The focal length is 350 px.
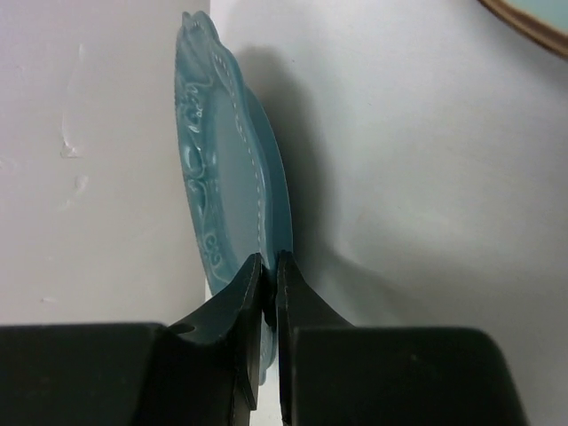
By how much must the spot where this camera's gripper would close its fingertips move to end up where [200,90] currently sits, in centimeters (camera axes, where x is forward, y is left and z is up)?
(6.9, 4.8, 9.7)

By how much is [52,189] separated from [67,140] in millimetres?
50

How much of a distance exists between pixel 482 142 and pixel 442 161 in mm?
11

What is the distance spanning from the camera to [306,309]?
86mm

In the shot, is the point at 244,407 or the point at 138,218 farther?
the point at 138,218

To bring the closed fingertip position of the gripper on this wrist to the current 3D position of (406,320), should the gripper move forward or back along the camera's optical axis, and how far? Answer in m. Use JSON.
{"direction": "back", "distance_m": 0.045}

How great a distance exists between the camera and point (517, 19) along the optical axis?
0.067m

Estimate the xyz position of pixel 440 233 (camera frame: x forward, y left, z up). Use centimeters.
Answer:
(9.0, -4.0, -0.5)

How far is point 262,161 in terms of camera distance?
13.9 centimetres

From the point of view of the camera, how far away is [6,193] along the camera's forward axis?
12.18 inches

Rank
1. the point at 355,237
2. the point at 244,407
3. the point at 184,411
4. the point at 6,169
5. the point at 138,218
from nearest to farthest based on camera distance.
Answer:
the point at 184,411
the point at 244,407
the point at 355,237
the point at 6,169
the point at 138,218

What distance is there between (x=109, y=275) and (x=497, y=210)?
401 millimetres

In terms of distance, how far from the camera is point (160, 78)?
1.057 ft

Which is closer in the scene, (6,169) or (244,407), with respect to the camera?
(244,407)

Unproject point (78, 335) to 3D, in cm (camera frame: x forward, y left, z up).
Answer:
(3.3, 2.0, -1.1)

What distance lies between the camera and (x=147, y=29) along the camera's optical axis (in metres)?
0.301

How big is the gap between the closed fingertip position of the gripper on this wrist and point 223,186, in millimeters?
97

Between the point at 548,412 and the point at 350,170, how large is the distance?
0.267ft

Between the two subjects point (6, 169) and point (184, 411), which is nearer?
point (184, 411)

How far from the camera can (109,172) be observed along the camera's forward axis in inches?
13.38

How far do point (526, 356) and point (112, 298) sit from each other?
41.9 cm

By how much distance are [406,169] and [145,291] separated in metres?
0.391

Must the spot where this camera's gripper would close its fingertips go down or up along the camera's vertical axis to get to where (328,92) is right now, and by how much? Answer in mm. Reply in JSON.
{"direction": "up", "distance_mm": 64}

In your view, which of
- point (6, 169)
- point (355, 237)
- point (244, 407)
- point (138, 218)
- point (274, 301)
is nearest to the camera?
point (244, 407)

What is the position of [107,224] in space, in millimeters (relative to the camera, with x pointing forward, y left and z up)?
(362, 185, -9)

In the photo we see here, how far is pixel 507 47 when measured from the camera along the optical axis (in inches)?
2.78

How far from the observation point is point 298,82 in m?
0.147
